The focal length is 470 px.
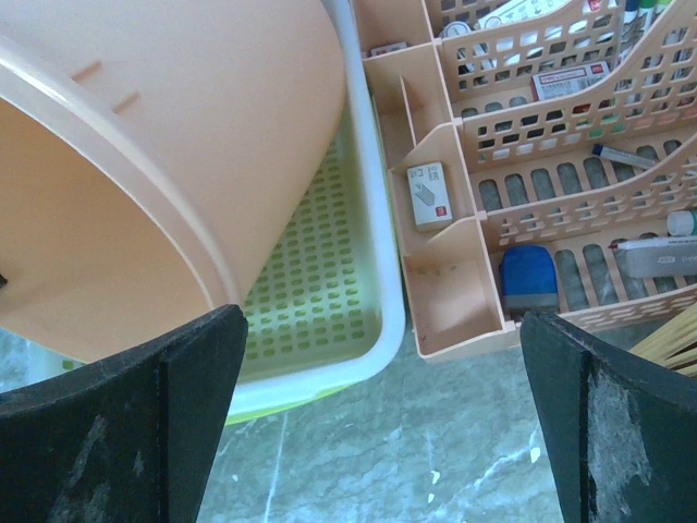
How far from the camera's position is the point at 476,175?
1.382ft

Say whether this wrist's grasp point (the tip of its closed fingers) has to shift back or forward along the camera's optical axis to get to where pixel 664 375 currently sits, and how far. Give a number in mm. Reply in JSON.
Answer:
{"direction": "back", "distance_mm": 67}

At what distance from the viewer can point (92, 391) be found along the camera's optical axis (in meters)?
0.084

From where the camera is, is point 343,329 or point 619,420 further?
point 343,329

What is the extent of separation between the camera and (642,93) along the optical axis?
34.1 cm

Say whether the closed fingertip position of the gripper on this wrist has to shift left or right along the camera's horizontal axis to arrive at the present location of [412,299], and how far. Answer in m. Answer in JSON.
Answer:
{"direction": "right", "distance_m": 0.040}

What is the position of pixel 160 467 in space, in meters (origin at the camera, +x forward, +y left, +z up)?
(0.103, 0.039, -0.043)

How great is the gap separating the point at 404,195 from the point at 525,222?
105mm

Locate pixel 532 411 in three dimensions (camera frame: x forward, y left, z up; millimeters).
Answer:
(355, -143, -117)

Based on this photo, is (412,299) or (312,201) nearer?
(412,299)

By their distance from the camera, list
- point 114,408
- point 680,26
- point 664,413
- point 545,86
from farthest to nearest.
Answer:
1. point 545,86
2. point 680,26
3. point 114,408
4. point 664,413

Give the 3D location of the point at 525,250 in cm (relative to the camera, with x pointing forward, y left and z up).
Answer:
(37.2, -14.5, 0.9)

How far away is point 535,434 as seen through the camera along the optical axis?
0.349 metres

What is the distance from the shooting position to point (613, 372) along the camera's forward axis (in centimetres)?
8.3

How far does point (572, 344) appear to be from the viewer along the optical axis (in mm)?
101

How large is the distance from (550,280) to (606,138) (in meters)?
0.144

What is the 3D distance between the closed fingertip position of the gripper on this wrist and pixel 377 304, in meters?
0.159

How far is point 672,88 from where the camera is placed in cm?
33.3

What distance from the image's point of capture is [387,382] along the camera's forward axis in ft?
1.284

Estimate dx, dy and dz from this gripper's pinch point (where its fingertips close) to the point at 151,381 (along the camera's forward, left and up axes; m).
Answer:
(-0.049, 0.050, -0.006)

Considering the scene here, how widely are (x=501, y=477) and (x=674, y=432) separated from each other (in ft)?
1.068

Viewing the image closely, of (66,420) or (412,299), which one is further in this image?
(412,299)

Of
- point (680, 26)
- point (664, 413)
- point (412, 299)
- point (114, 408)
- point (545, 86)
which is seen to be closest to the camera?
point (664, 413)

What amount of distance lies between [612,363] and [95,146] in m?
0.179

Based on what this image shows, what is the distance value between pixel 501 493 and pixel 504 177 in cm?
26.2

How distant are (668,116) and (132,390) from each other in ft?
1.450

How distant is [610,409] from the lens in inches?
3.20
